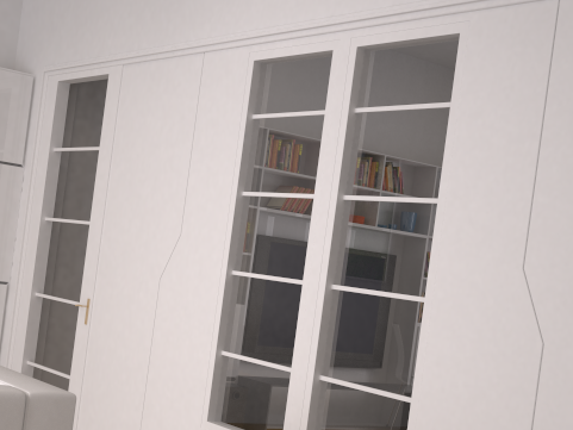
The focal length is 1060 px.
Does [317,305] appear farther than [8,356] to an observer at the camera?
No

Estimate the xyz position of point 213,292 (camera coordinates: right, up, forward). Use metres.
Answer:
(-0.37, -0.40, 5.39)

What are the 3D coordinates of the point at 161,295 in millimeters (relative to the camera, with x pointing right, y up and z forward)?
(-688, -445, 5766)

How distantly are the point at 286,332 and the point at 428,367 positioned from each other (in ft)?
3.12

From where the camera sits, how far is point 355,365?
4589 mm

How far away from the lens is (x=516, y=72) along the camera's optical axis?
161 inches

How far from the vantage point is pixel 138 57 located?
6.25m

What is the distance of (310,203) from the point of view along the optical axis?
4.97 m

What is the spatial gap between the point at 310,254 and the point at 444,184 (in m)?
0.83

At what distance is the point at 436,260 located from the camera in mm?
4256

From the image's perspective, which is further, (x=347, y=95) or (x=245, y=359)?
(x=245, y=359)

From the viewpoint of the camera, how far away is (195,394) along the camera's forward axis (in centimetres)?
539

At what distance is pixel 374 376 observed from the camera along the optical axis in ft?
14.7

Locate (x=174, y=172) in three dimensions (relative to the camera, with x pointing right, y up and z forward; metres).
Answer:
(-0.62, 0.24, 5.83)

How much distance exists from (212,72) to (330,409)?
199 cm

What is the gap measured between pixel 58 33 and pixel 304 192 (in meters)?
2.93

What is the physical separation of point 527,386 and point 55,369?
4.36 metres

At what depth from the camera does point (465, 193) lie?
13.7 feet

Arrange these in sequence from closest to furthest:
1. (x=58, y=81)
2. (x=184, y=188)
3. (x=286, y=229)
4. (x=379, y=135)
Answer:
(x=379, y=135) → (x=286, y=229) → (x=184, y=188) → (x=58, y=81)

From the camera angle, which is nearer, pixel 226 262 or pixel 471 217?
pixel 471 217

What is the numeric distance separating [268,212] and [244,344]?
66 centimetres

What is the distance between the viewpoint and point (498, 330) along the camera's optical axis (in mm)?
3971

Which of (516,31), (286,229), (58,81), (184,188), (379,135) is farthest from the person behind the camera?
(58,81)
